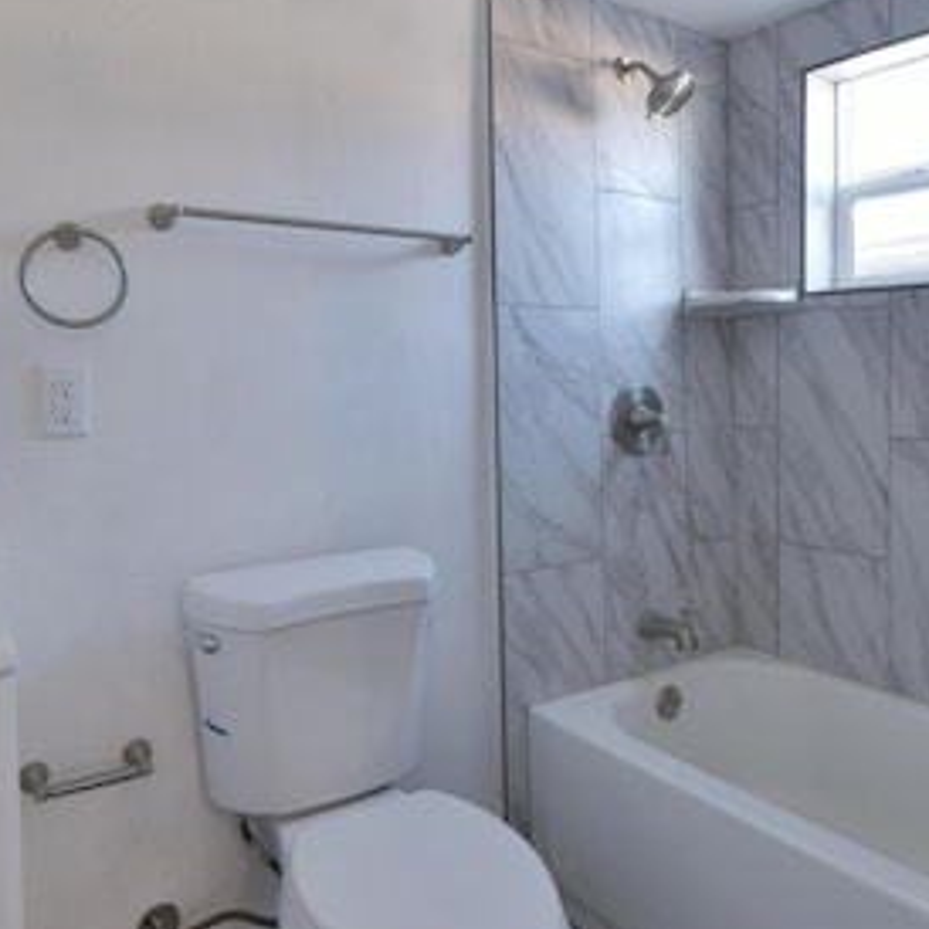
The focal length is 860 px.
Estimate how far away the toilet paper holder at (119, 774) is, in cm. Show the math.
Edge pixels: (19, 786), (153, 756)
Physical size ~ 24.0 cm
Size in pixels = sqrt((153 - 19)**2 + (786 - 756)**2) = 137 px
Depth = focal length * physical size / size in pixels = 860 * 24.0 / 137 = 150.7 cm
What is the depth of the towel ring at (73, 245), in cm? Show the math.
Edge pixels: (16, 278), (130, 278)
Physical size ~ 19.8 cm
Size in pixels = 130 - 16 = 114 px
Depth = focal length * physical size / size in pixels = 860 * 19.8 / 114 = 149.4 cm
